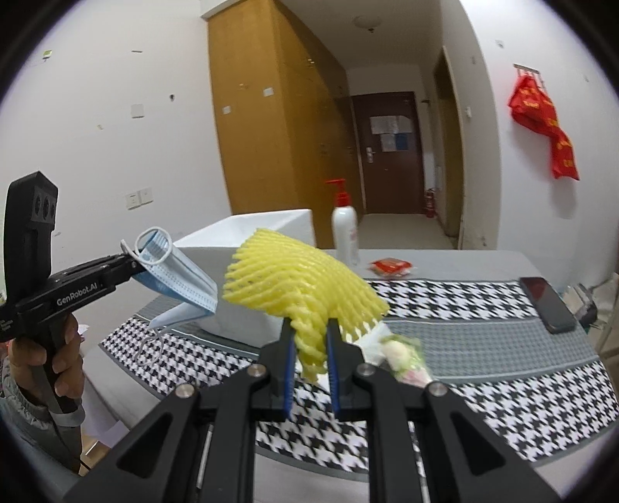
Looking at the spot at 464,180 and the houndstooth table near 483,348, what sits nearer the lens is the houndstooth table near 483,348.
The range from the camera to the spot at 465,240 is 5.8 ft.
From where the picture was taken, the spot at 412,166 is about 10.7 ft away.
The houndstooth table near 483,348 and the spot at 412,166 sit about 12.2 ft from each other.
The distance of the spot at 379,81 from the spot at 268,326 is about 13.3 ft.
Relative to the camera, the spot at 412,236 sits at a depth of 8.9 ft.
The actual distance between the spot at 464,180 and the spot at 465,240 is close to 1.7 ft.
